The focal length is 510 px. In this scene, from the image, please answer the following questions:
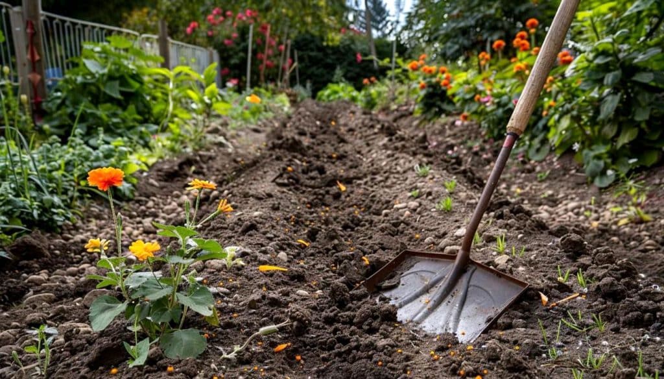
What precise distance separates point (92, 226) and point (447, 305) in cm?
207

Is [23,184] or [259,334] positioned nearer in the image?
[259,334]

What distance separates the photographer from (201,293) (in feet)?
4.79

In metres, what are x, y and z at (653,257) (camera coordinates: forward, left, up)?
(2.50, -1.56, -0.33)

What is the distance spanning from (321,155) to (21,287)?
2.78 m

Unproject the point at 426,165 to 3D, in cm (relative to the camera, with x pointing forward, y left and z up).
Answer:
(383, -71, 18)

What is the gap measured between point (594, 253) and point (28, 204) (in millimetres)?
2708

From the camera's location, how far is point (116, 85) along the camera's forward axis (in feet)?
15.0

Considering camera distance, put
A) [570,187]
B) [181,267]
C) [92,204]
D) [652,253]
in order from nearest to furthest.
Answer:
[181,267]
[652,253]
[92,204]
[570,187]

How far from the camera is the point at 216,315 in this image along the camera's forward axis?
1.59 metres

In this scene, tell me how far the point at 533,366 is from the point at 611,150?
2.66 m

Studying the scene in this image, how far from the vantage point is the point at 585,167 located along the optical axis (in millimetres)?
3684

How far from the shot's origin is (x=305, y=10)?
1328cm

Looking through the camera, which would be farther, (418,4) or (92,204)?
(418,4)

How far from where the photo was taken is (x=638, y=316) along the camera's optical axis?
5.59 ft

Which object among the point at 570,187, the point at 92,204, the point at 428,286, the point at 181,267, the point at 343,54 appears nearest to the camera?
the point at 181,267

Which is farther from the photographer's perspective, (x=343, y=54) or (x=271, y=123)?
(x=343, y=54)

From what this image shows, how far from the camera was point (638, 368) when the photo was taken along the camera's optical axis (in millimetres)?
1432

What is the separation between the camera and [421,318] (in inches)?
76.0

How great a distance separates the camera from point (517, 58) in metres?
5.07

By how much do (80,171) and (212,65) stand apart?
209 centimetres

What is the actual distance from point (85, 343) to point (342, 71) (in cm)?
1231

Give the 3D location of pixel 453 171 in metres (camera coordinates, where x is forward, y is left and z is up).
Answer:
(3.82, -0.90, 0.13)
